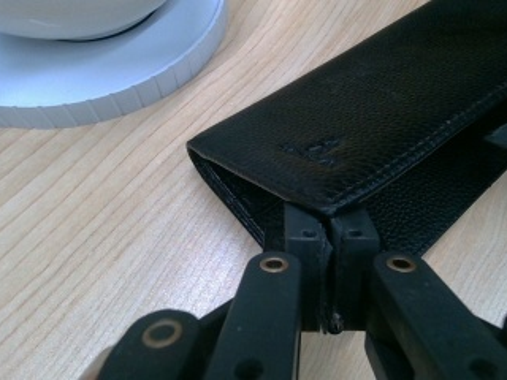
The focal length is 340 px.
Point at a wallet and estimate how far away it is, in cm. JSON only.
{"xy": [362, 138], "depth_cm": 9.6}
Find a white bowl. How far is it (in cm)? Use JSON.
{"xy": [38, 19], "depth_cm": 13.0}
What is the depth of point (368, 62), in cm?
14.4
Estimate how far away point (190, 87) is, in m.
0.18
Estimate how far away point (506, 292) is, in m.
0.14
